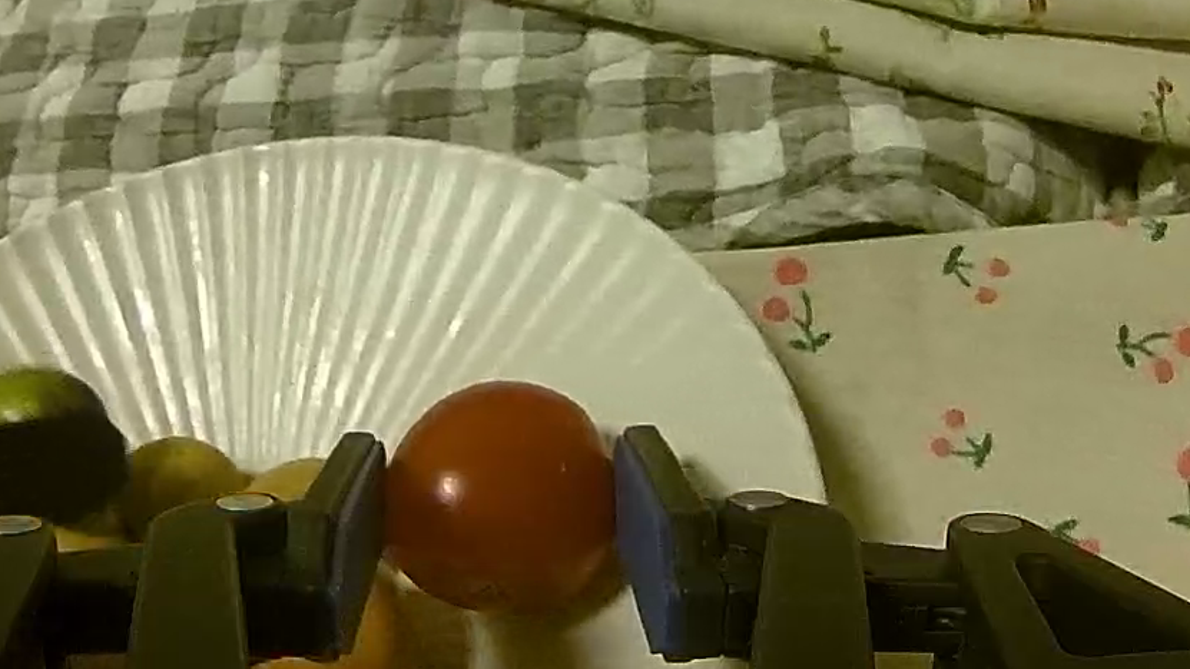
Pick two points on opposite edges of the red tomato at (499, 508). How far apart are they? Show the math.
Physical size ≈ 3.2 cm
Endpoints: (499, 381), (499, 610)
Apparent size = 610 - 381 = 229 px
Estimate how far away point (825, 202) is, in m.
0.208
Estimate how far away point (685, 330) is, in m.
0.183
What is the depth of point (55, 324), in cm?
22.8
